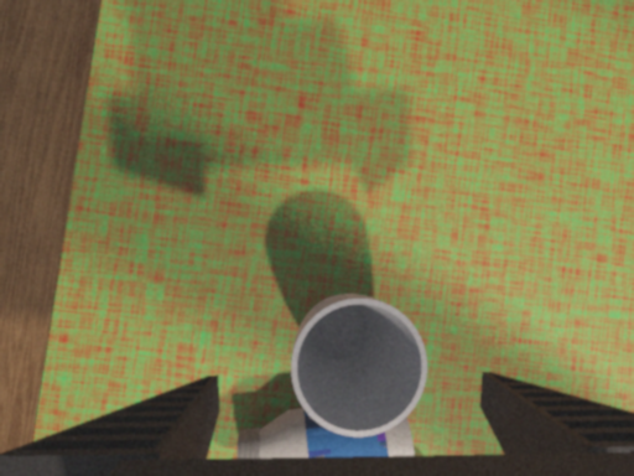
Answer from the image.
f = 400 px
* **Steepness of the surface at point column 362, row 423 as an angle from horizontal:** 89 deg
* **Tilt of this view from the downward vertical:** 4 deg
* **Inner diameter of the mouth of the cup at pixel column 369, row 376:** 6.0 cm
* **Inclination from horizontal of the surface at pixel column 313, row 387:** 85 deg
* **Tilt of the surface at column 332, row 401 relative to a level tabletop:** 85 deg
